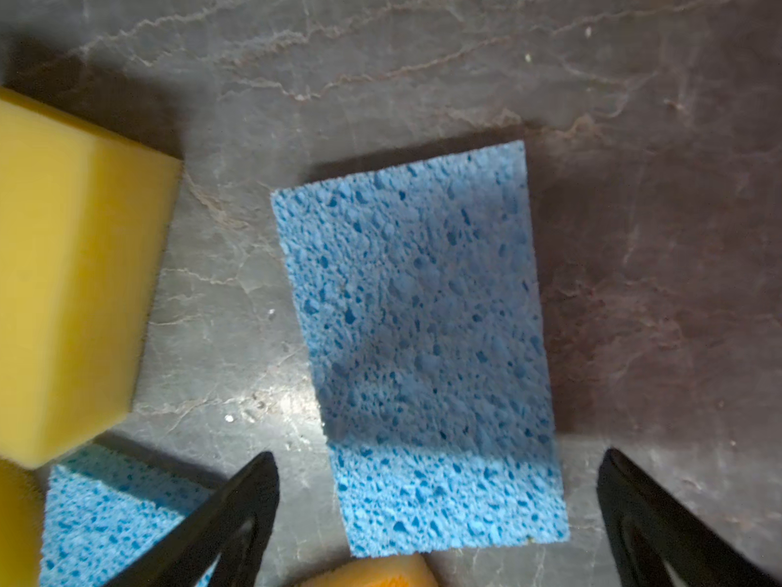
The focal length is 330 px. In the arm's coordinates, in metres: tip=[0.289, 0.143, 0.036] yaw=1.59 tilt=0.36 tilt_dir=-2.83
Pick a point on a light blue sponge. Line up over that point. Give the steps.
Light blue sponge: pixel (407, 245)
Going straight down, the gripper lands at: (439, 445)
Offset right in the picture ≈ -0.010 m
Offset up in the picture ≈ 0.061 m
Picture right, in the arm's axes = (cos(yaw), sin(yaw)) = (cos(1.59), sin(1.59)) = (-0.019, 1.000)
Picture up, in the arm's axes = (-sin(yaw), cos(yaw)) = (-1.000, -0.019)
Move = offset right × picture right + offset up × picture up = -0.010 × (-0.019, 1.000) + 0.061 × (-1.000, -0.019) = (-0.061, -0.011) m
New position = tip + move = (0.289, 0.143) + (-0.061, -0.011) = (0.228, 0.132) m
Distance to move = √((-0.061)² + (-0.011)²) = 0.062 m
Lined up to begin with (within 0.02 m)? 0.062 ≥ 0.02, so no
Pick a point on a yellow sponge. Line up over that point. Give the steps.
Yellow sponge: pixel (72, 192)
Going straight down, the gripper lands at: (439, 445)
Offset right in the picture ≈ -0.097 m
Offset up in the picture ≈ 0.074 m
Picture right, in the arm's axes = (cos(yaw), sin(yaw)) = (cos(1.59), sin(1.59)) = (-0.019, 1.000)
Picture up, in the arm's axes = (-sin(yaw), cos(yaw)) = (-1.000, -0.019)
Move = offset right × picture right + offset up × picture up = -0.097 × (-0.019, 1.000) + 0.074 × (-1.000, -0.019) = (-0.072, -0.098) m
New position = tip + move = (0.289, 0.143) + (-0.072, -0.098) = (0.217, 0.045) m
Distance to move = √((-0.072)² + (-0.098)²) = 0.122 m
Lined up to begin with (within 0.02 m)? 0.122 ≥ 0.02, so no
